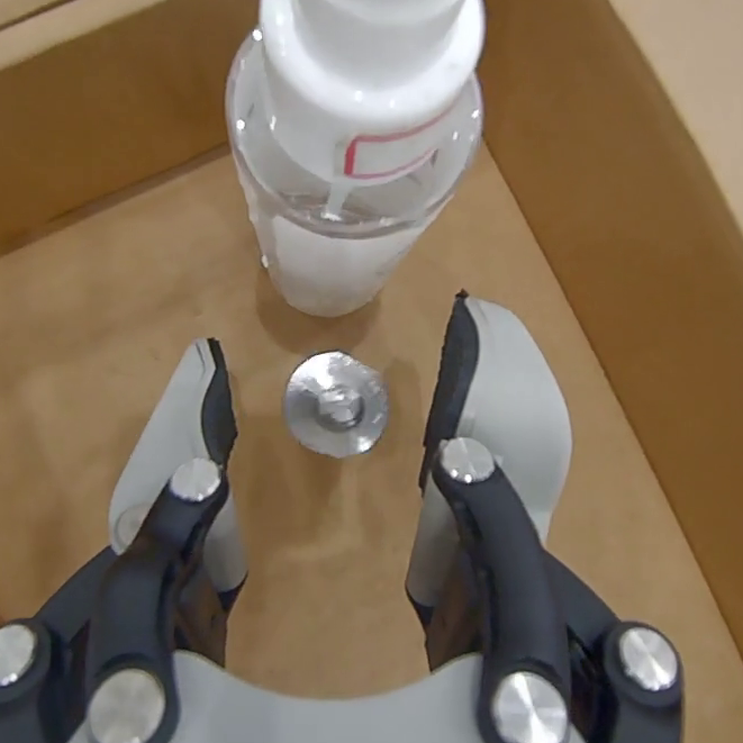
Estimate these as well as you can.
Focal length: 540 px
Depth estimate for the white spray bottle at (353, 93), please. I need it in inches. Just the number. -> 2.3
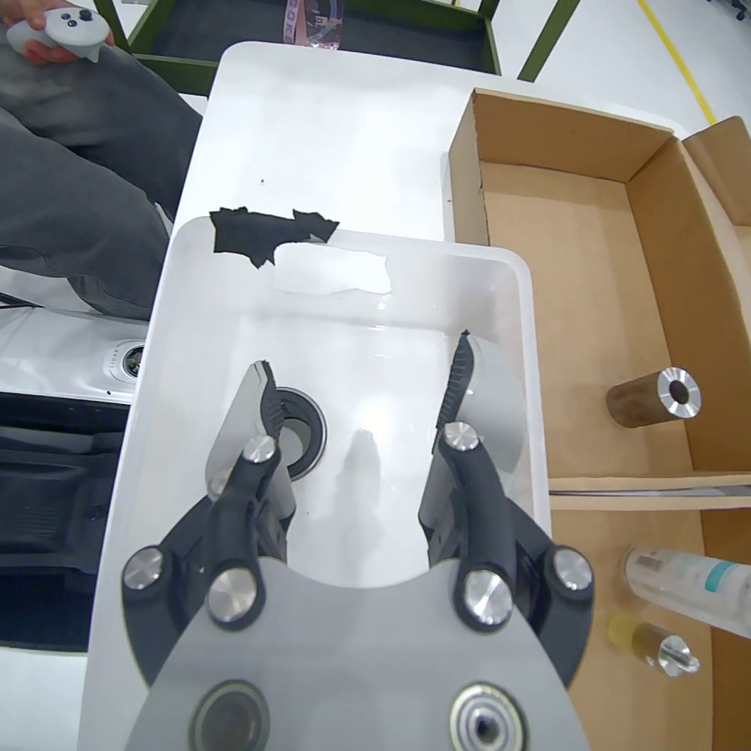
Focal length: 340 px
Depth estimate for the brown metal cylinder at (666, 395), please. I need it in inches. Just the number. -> 9.3
